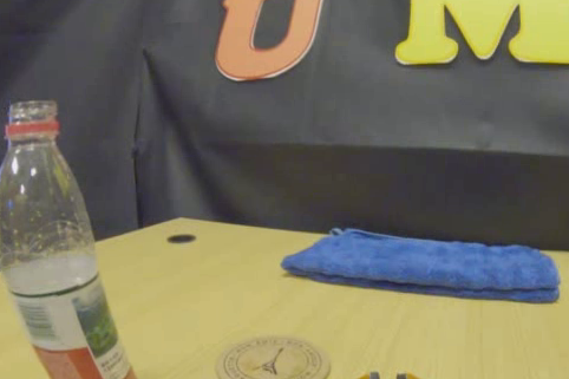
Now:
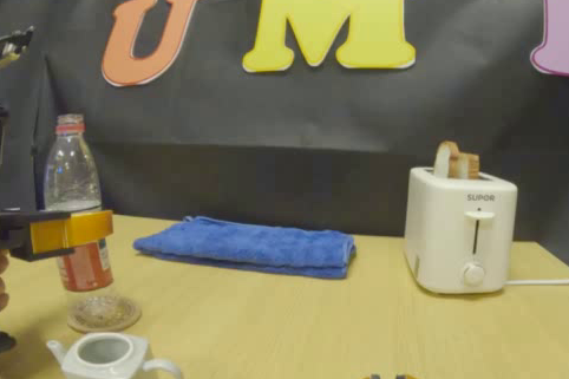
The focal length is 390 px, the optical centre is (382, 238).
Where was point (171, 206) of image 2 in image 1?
[310, 216]
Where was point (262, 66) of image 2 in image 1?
[421, 58]
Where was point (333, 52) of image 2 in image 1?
[505, 44]
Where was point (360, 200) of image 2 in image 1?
[534, 210]
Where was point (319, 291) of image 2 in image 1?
[536, 317]
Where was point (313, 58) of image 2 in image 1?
[482, 50]
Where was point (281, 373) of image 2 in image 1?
out of view
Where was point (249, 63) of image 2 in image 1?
[404, 54]
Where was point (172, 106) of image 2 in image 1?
[310, 103]
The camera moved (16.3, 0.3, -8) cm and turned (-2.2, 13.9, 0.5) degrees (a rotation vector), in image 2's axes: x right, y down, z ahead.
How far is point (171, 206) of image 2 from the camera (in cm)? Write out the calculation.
Match in image 1: (310, 216)
Lens distortion: too large to triangulate
Estimated depth ≈ 81.6 cm
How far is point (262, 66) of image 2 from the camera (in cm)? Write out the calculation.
Match in image 1: (421, 58)
Lens distortion: too large to triangulate
Estimated depth ≈ 70.6 cm
